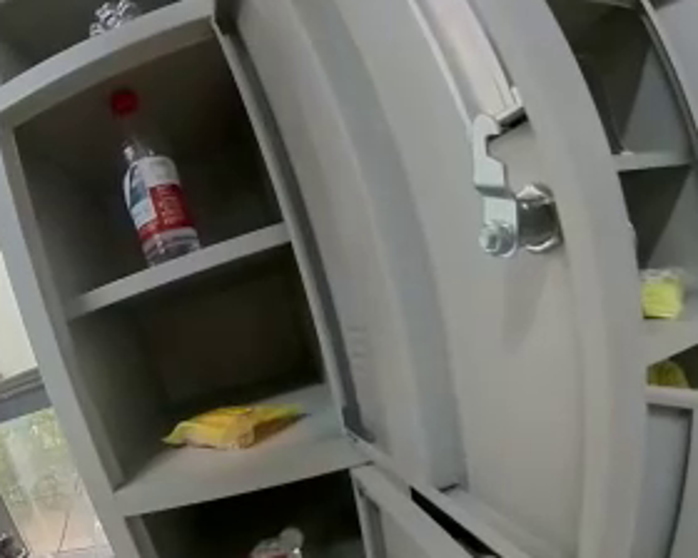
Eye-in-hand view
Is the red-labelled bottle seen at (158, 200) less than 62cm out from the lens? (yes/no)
Yes
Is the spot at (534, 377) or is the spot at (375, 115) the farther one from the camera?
spot at (375, 115)
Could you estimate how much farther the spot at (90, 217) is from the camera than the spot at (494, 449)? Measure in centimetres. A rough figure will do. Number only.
29
